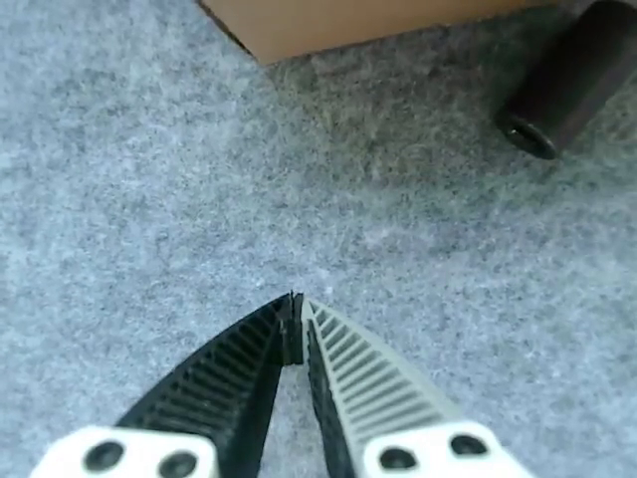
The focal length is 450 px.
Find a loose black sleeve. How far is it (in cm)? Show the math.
Pixel: (566, 87)
Endpoints: (546, 51), (604, 103)
Size in the image = sqrt((604 - 546)^2 + (103 - 51)^2) = 78 px
True size ≈ 1.8 cm
Distance = focal length * true size / size in the image = 450 * 1.8 / 78 = 10.4 cm
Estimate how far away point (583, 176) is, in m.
0.12
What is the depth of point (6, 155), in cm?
13.1
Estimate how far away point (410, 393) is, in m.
0.09
